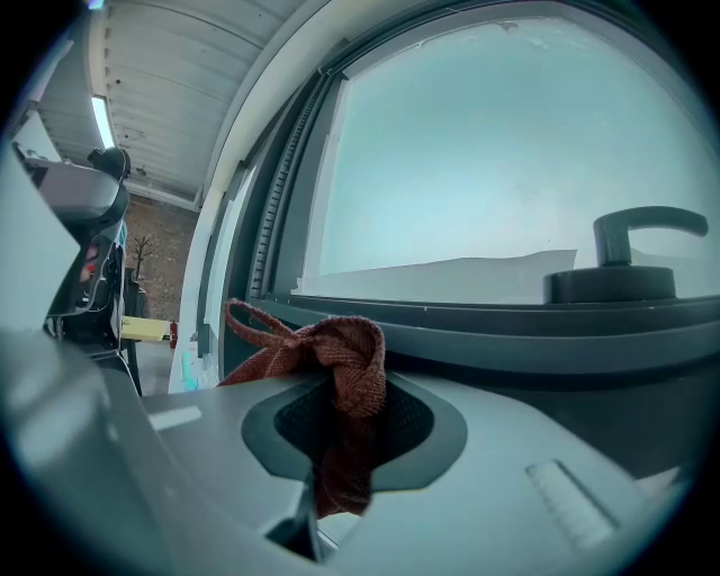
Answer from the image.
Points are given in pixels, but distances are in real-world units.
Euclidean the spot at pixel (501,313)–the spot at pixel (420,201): 15.2cm
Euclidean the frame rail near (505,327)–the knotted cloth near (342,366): 8.8cm
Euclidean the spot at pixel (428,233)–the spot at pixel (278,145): 37.8cm
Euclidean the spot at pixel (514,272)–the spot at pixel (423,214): 11.0cm
